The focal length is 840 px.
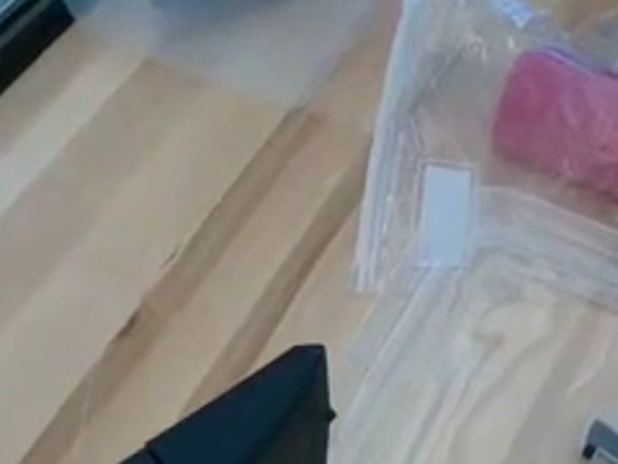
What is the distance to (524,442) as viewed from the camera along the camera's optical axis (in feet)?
1.02

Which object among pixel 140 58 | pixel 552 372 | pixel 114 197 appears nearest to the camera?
pixel 552 372

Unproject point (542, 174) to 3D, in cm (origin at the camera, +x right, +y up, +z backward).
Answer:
(10.8, 2.7, -37.7)

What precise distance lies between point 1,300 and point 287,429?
31.9 cm

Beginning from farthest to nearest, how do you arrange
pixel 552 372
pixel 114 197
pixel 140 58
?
pixel 140 58 → pixel 114 197 → pixel 552 372

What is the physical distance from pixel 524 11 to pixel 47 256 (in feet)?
0.88

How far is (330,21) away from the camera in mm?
423

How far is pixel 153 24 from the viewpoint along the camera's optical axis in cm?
42.2

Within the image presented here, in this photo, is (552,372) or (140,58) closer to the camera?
(552,372)

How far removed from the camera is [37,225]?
0.40 metres

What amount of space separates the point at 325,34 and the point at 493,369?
0.638ft

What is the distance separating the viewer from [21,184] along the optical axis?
0.41m

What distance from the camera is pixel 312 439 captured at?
0.09 metres

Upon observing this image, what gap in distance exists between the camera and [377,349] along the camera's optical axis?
1.113 feet

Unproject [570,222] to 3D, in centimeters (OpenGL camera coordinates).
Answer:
(11.7, 0.4, -36.1)

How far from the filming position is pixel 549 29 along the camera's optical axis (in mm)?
426

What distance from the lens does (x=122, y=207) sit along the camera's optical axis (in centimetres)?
39.5

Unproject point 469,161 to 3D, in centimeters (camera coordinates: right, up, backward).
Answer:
(7.6, 3.3, -38.6)

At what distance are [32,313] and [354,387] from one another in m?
0.14

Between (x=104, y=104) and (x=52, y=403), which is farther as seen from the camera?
(x=104, y=104)

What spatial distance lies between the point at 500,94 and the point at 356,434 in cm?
18.6

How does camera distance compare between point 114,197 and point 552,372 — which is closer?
point 552,372

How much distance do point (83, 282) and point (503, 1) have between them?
0.847 ft
